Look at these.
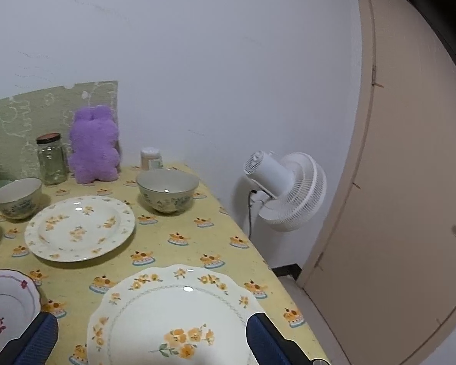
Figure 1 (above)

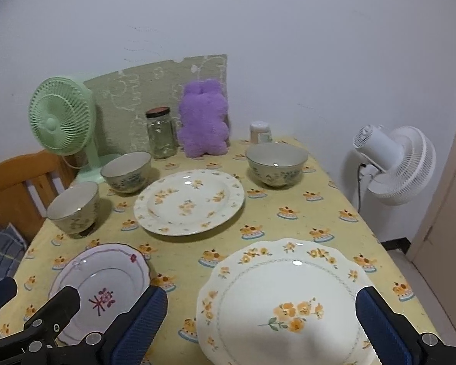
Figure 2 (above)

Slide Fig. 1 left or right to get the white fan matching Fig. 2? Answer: Right.
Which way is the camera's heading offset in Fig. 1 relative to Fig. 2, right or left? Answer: Right.
